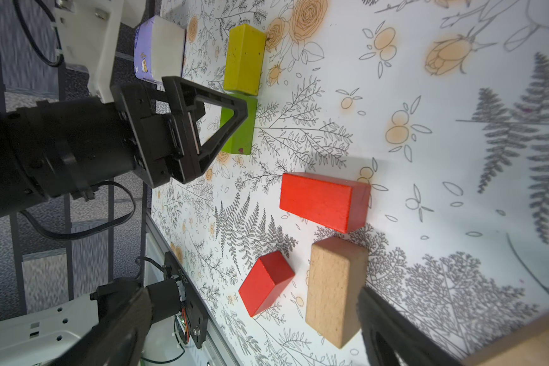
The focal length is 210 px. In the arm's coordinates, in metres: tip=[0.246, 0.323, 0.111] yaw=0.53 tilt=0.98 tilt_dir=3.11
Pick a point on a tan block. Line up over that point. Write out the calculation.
Tan block: pixel (339, 259)
Going straight down, the gripper lands at: (338, 260)
Error right in the image ≈ 0.000 m
Error up in the image ≈ 0.000 m
Image right, in the arm's axes = (cos(yaw), sin(yaw)) = (cos(0.53), sin(0.53)) = (0.863, 0.506)
Image up, in the arm's axes = (-sin(yaw), cos(yaw)) = (-0.506, 0.863)
Move = error right × image right + error up × image up = 0.000 × (0.863, 0.506) + 0.000 × (-0.506, 0.863) = (0.000, 0.000) m
Goal = tip + move = (0.246, 0.323) + (0.000, 0.000) = (0.246, 0.323) m
Length of the move = √(0.000² + 0.000²) = 0.000 m
Lined up already (within 0.02 m)? 0.000 < 0.02, so yes
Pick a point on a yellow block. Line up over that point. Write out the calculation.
Yellow block: pixel (246, 39)
Going straight down, the gripper lands at: (338, 260)
Error right in the image ≈ -0.100 m
Error up in the image ≈ 0.181 m
Image right, in the arm's axes = (cos(yaw), sin(yaw)) = (cos(0.53), sin(0.53)) = (0.863, 0.506)
Image up, in the arm's axes = (-sin(yaw), cos(yaw)) = (-0.506, 0.863)
Move = error right × image right + error up × image up = -0.100 × (0.863, 0.506) + 0.181 × (-0.506, 0.863) = (-0.178, 0.106) m
Goal = tip + move = (0.246, 0.323) + (-0.178, 0.106) = (0.068, 0.429) m
Length of the move = √((-0.178)² + 0.106²) = 0.207 m
Lined up already (within 0.02 m)? 0.207 ≥ 0.02, so no
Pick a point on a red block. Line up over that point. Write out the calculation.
Red block: pixel (328, 200)
Going straight down, the gripper lands at: (338, 260)
Error right in the image ≈ -0.007 m
Error up in the image ≈ 0.036 m
Image right, in the arm's axes = (cos(yaw), sin(yaw)) = (cos(0.53), sin(0.53)) = (0.863, 0.506)
Image up, in the arm's axes = (-sin(yaw), cos(yaw)) = (-0.506, 0.863)
Move = error right × image right + error up × image up = -0.007 × (0.863, 0.506) + 0.036 × (-0.506, 0.863) = (-0.024, 0.028) m
Goal = tip + move = (0.246, 0.323) + (-0.024, 0.028) = (0.222, 0.351) m
Length of the move = √((-0.024)² + 0.028²) = 0.037 m
Lined up already (within 0.02 m)? 0.037 ≥ 0.02, so no
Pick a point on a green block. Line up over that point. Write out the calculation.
Green block: pixel (238, 145)
Going straight down, the gripper lands at: (338, 260)
Error right in the image ≈ -0.124 m
Error up in the image ≈ 0.084 m
Image right, in the arm's axes = (cos(yaw), sin(yaw)) = (cos(0.53), sin(0.53)) = (0.863, 0.506)
Image up, in the arm's axes = (-sin(yaw), cos(yaw)) = (-0.506, 0.863)
Move = error right × image right + error up × image up = -0.124 × (0.863, 0.506) + 0.084 × (-0.506, 0.863) = (-0.150, 0.010) m
Goal = tip + move = (0.246, 0.323) + (-0.150, 0.010) = (0.096, 0.333) m
Length of the move = √((-0.150)² + 0.010²) = 0.150 m
Lined up already (within 0.02 m)? 0.150 ≥ 0.02, so no
